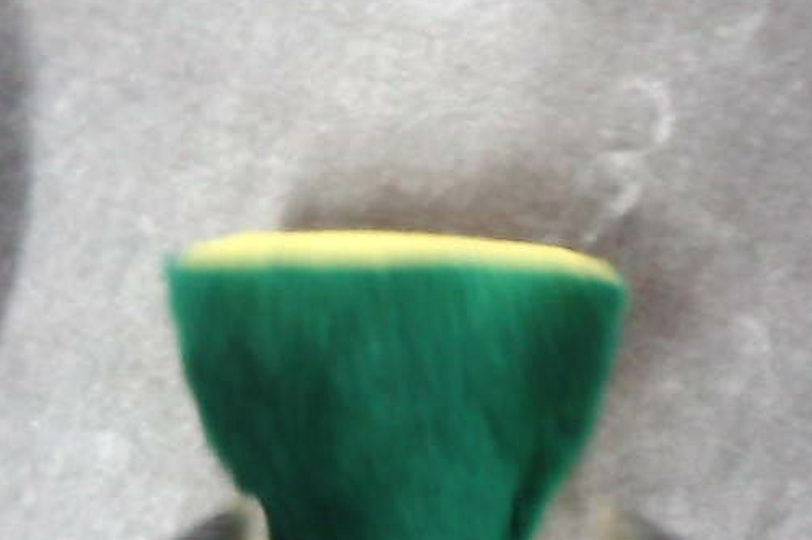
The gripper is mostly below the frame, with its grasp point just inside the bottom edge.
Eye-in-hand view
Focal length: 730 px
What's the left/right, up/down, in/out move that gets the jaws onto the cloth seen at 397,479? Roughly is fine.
0 inches to the left / 1 inch up / 1 inch back
